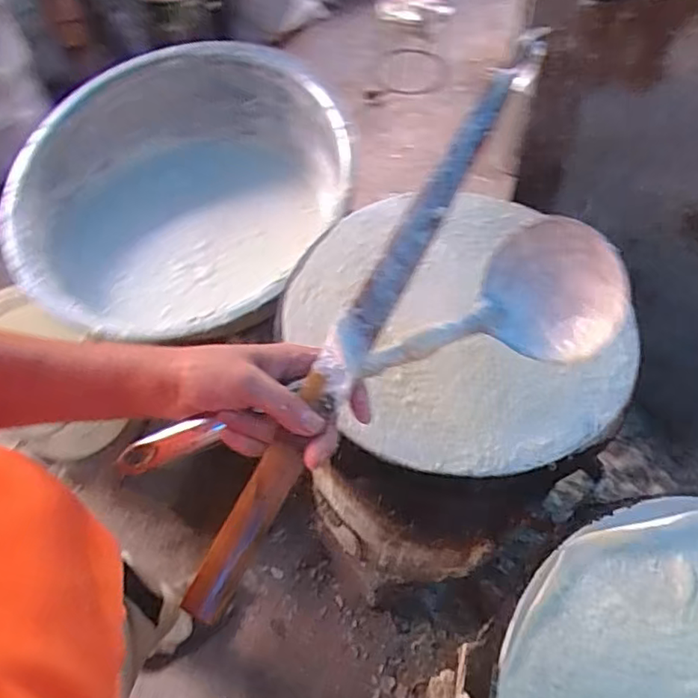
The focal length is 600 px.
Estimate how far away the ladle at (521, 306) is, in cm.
39.6
